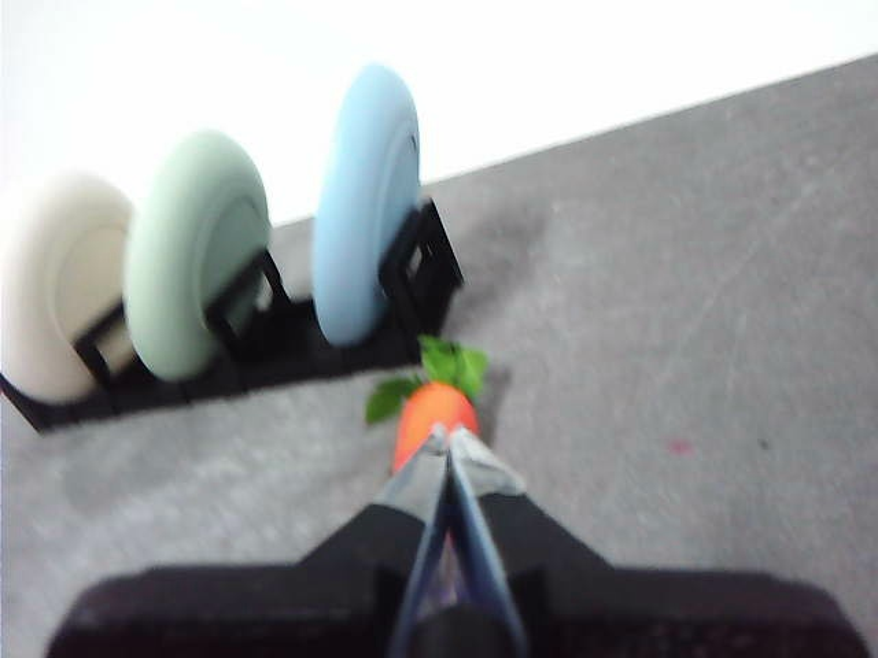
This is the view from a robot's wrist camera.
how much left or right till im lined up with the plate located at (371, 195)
Left 4.8 centimetres.
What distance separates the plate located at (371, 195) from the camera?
~38.0 centimetres.
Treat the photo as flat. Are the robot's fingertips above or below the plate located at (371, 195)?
Below.
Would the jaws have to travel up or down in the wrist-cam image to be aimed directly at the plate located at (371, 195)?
Up.
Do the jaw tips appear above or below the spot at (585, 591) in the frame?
Above.
